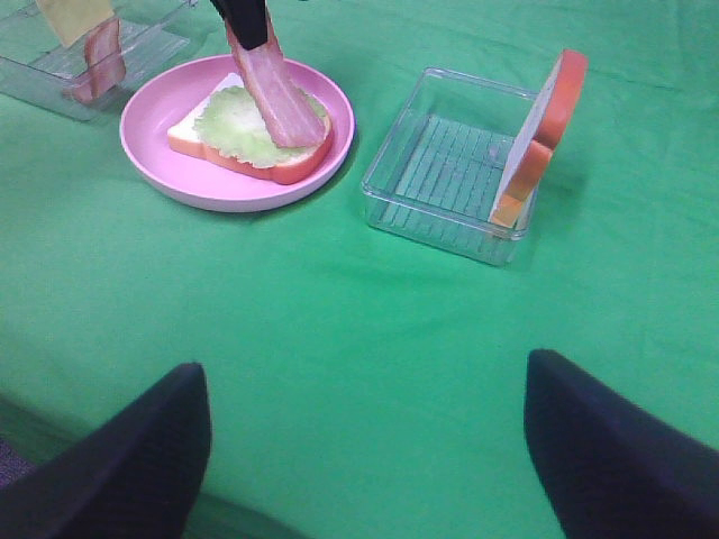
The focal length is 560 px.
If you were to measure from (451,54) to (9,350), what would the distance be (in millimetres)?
528

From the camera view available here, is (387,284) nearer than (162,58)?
Yes

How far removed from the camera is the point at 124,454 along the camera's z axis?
0.081 m

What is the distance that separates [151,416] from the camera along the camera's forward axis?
0.092 m

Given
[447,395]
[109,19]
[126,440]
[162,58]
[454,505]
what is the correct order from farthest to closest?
[162,58]
[109,19]
[447,395]
[454,505]
[126,440]

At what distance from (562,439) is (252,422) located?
28.4 centimetres

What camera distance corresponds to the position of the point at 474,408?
1.215 ft

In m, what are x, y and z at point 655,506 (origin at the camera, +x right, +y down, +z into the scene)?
(0.038, 0.034, 0.074)

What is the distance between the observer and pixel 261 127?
0.498 meters

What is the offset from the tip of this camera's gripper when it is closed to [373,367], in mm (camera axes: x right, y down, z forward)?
(9, 50, 265)

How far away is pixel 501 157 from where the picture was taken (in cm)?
53.9

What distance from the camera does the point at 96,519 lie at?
0.071 meters

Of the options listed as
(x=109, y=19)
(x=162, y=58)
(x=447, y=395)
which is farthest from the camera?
(x=162, y=58)

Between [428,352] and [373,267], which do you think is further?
[373,267]

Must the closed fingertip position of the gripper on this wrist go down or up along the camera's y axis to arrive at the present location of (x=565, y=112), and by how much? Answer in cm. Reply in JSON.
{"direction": "up", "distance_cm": 12.6}

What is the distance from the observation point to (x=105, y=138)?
522 mm

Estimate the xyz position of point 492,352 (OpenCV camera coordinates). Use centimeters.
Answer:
(9.4, 7.3, 39.9)

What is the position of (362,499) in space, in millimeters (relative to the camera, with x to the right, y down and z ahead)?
(2, 146, 330)

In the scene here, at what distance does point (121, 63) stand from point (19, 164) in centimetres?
14.8

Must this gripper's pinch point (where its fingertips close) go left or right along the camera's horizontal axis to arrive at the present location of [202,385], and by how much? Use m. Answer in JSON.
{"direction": "left", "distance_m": 0.032}

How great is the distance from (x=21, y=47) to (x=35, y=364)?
0.398 m

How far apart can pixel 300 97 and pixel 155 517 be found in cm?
42.9

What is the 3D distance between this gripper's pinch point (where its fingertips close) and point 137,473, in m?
0.049

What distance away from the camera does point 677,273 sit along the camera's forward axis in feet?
1.503

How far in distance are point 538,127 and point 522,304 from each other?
0.432 feet

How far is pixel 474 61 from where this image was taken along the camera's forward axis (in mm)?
650

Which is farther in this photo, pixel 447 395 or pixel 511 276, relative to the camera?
pixel 511 276
